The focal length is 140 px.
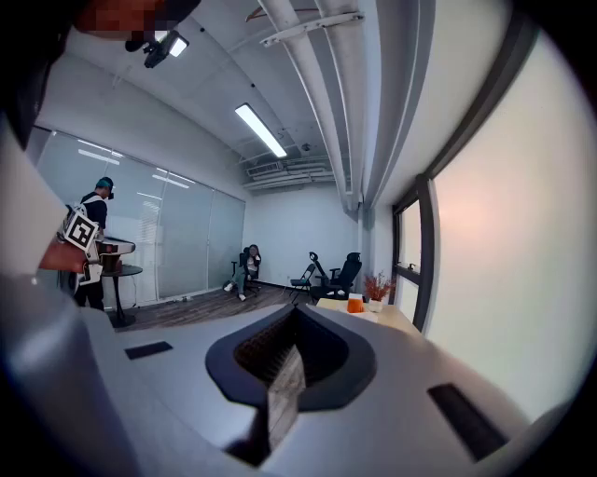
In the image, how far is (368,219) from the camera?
271.3 cm

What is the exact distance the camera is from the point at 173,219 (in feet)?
7.01

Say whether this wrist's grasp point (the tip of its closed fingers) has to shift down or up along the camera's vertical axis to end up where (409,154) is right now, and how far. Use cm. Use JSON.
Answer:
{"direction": "up", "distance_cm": 61.6}

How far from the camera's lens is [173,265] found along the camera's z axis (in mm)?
2165

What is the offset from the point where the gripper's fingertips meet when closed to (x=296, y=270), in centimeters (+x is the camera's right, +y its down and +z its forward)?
(-3.8, 76.1, 336.3)

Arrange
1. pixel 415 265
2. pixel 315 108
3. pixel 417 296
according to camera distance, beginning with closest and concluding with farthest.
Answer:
pixel 315 108 → pixel 417 296 → pixel 415 265

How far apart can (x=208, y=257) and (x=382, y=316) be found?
3.32 m

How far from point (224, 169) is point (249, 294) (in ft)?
10.18

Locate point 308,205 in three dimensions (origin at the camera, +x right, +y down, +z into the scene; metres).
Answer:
(0.257, -0.819, 3.459)

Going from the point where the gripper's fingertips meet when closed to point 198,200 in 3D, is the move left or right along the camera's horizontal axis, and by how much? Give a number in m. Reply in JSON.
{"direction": "left", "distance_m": 2.107}

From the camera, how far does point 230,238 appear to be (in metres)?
3.46

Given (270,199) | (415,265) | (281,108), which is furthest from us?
(270,199)

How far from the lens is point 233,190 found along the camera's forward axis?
3.43 metres

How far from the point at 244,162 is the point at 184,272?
3.23 m

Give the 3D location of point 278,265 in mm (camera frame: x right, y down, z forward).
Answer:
(-513, 733, 3644)

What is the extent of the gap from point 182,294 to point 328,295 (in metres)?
2.84

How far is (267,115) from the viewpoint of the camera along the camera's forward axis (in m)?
2.04

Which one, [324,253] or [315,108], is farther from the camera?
[324,253]

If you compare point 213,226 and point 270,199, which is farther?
point 270,199

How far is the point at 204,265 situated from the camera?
9.107 ft

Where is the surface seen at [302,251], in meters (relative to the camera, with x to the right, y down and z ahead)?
(0.116, 0.318, 3.437)

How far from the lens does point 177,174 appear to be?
2.09 metres

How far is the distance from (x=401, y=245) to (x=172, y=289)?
395.5 cm

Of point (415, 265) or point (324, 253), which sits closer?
point (415, 265)

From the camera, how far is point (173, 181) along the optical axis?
2042 millimetres

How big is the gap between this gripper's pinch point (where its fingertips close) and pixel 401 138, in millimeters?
1106

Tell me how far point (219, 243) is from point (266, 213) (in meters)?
1.47
